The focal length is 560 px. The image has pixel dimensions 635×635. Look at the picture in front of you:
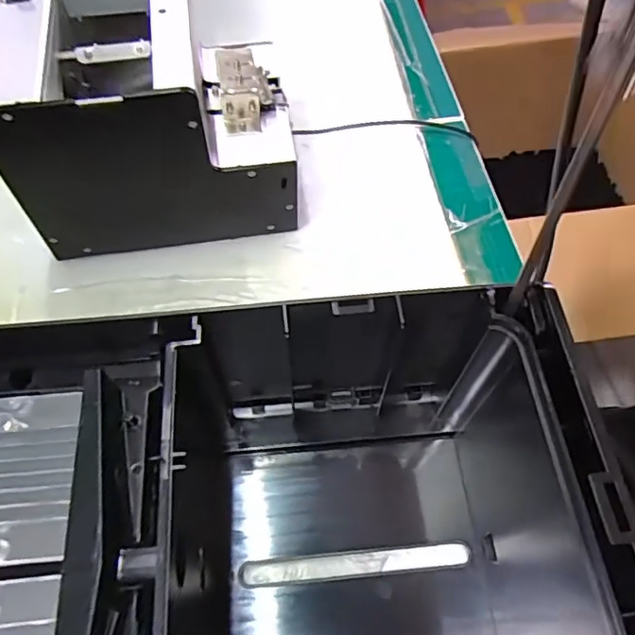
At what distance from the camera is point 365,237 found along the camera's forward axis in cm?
42.9

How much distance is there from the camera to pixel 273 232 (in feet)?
1.380

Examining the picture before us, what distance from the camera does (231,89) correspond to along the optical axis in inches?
14.38

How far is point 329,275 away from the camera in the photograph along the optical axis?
1.354 feet

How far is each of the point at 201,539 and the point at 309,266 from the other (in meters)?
0.199

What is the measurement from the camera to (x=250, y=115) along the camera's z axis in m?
0.375

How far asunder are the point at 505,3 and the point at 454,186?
5.056 ft

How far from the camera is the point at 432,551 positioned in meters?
0.318

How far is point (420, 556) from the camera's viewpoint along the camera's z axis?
12.46 inches

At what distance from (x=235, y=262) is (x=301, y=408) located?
0.130m

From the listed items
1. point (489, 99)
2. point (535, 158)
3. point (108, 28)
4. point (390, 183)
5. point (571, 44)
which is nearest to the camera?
point (108, 28)

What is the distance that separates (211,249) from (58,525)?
0.241 meters

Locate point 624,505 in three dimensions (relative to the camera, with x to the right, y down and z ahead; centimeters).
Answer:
(10.6, 6.5, 19.7)

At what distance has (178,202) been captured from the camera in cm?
37.5

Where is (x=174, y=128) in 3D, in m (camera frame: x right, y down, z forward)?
(-0.083, -0.110, 0.320)

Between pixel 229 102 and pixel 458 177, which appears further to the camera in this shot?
pixel 458 177

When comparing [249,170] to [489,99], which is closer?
[249,170]

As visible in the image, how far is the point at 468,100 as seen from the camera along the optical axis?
3.632 feet

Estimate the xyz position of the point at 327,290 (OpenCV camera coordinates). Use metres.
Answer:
(0.007, -0.020, 0.406)

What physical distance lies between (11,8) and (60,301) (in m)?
0.187

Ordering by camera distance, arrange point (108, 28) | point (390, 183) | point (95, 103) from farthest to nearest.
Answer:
point (390, 183)
point (108, 28)
point (95, 103)

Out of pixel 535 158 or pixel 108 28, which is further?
pixel 535 158

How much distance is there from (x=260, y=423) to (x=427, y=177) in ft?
0.783
